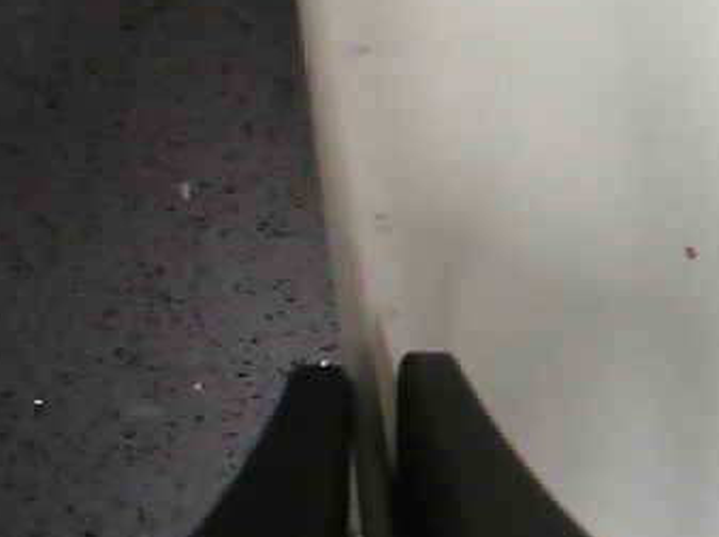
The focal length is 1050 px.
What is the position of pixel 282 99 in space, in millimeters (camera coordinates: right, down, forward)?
(-21, -46, 282)

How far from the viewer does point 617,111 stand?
14.4 centimetres

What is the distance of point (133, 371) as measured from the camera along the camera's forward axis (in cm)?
26.8

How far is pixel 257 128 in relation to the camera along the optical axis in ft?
0.919

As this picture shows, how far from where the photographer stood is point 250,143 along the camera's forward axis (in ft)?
0.917

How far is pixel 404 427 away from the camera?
0.104 m

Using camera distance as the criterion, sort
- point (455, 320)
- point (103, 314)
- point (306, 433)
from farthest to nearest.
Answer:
point (103, 314) → point (455, 320) → point (306, 433)

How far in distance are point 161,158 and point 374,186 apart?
144 mm

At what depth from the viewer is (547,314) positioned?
5.57 inches

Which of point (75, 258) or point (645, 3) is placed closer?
point (645, 3)

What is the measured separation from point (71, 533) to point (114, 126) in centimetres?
10.1

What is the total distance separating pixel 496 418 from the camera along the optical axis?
5.56 inches

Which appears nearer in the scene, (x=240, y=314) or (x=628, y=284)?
(x=628, y=284)

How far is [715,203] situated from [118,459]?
0.171 meters

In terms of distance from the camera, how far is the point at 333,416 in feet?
0.330

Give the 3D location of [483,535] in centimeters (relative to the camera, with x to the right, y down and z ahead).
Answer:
(1.0, 2.0, 8.3)

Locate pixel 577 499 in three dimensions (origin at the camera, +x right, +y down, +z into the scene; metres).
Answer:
(0.029, 0.030, 0.143)

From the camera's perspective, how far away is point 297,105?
0.282 metres

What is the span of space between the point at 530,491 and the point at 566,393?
2.12 inches

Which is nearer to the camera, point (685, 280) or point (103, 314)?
point (685, 280)

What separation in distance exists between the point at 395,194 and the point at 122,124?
0.498 feet

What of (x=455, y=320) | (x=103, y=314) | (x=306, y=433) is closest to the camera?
(x=306, y=433)

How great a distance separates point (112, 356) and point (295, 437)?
0.180 meters
